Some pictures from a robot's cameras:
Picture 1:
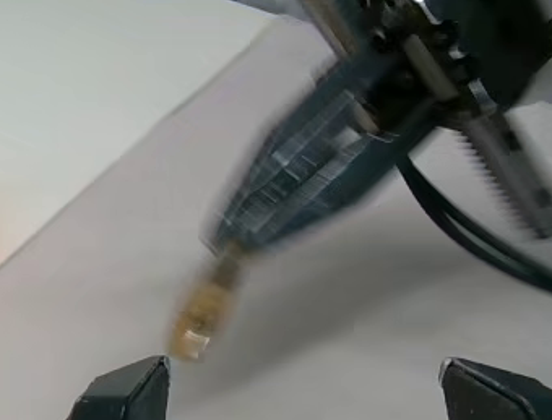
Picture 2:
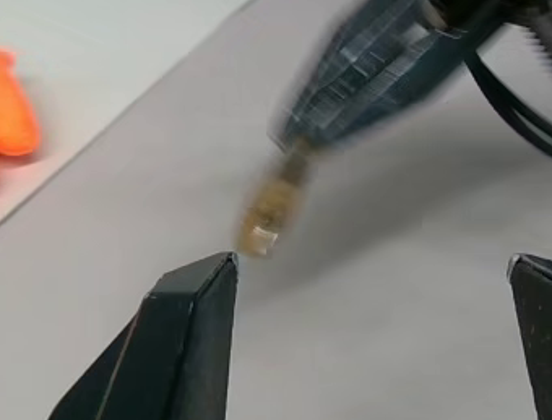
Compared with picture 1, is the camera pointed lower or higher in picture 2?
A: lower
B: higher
A

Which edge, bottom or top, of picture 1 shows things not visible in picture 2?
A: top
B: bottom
A

